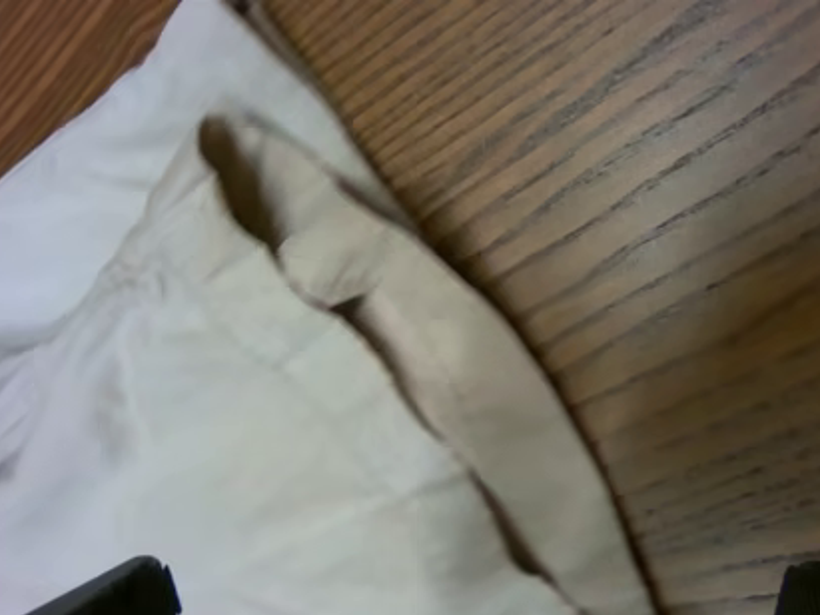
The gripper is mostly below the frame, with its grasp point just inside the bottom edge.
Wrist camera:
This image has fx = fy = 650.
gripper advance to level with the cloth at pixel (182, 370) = 11.6 centimeters.
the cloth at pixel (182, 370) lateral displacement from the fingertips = Left by 9.6 centimeters.
